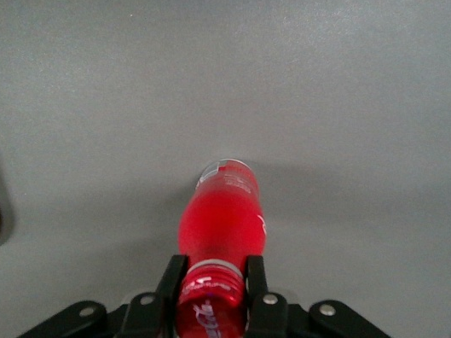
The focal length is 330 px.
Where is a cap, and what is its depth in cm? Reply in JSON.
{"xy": [211, 307], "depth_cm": 10.9}
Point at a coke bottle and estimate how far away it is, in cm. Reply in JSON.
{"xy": [222, 224], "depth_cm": 15.4}
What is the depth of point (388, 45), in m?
0.269
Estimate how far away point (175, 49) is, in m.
0.271
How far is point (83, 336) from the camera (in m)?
0.098
